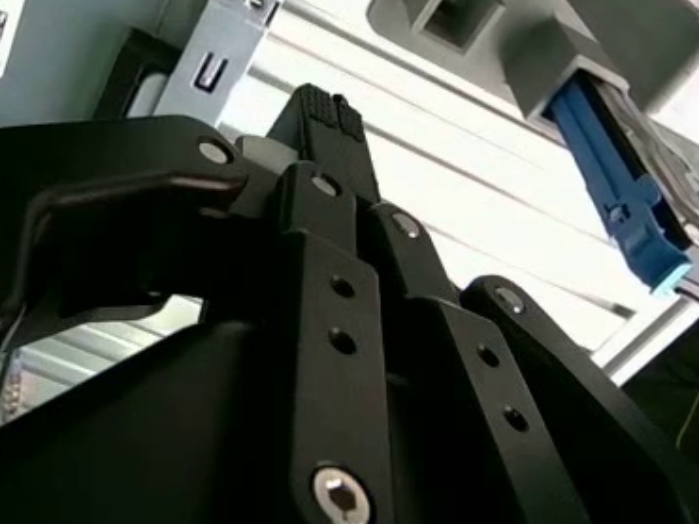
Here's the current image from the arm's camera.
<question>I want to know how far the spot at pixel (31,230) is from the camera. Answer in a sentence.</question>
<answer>The estimated depth of the spot at pixel (31,230) from the camera is 8 centimeters.</answer>
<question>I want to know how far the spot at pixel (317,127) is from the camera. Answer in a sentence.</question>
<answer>The estimated depth of the spot at pixel (317,127) from the camera is 15 centimeters.</answer>
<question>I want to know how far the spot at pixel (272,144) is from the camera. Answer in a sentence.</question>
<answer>The estimated depth of the spot at pixel (272,144) from the camera is 14 centimeters.</answer>
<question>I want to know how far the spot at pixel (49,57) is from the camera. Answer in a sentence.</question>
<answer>The estimated depth of the spot at pixel (49,57) from the camera is 20 centimeters.</answer>
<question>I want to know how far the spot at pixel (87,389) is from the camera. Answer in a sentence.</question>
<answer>The estimated depth of the spot at pixel (87,389) from the camera is 7 centimeters.</answer>
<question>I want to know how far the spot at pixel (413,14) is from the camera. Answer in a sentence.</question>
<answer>The estimated depth of the spot at pixel (413,14) from the camera is 32 centimeters.</answer>
